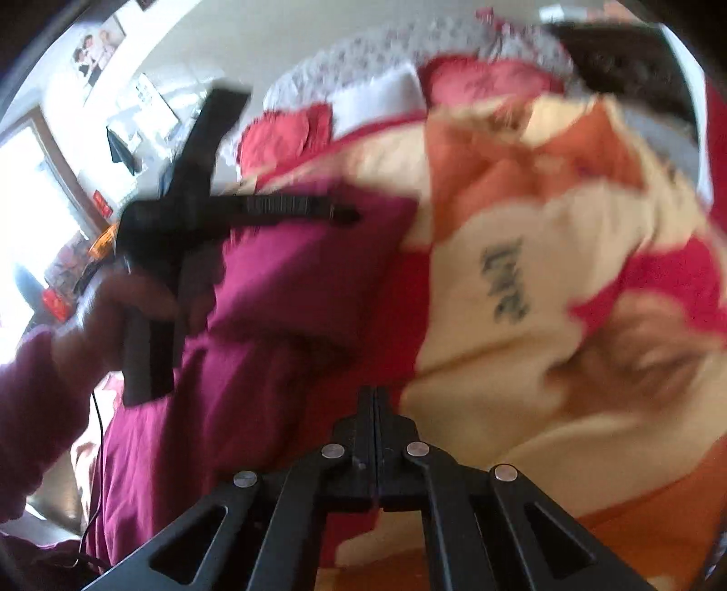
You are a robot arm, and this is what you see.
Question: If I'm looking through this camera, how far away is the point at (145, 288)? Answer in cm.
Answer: ~12cm.

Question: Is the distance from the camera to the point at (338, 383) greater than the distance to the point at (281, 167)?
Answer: No.

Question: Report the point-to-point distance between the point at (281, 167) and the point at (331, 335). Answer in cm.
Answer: ~41cm.

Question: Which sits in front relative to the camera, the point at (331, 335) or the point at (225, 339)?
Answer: The point at (331, 335).

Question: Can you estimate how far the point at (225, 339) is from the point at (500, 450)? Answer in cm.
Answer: ~20cm.

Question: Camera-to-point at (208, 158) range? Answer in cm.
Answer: ~12cm.

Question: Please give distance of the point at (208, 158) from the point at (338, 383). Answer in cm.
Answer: ~15cm.

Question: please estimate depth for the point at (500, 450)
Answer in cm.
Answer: ~10cm.

